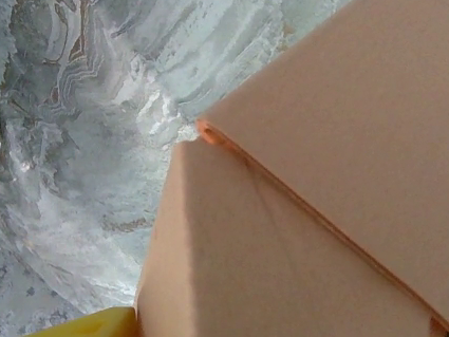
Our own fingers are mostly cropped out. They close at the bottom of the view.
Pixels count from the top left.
For alignment with the box @ x=330, y=231, is a left correction of the hand required?
No
What's the z-distance of the box @ x=330, y=231 from the camera?
2.5 in.
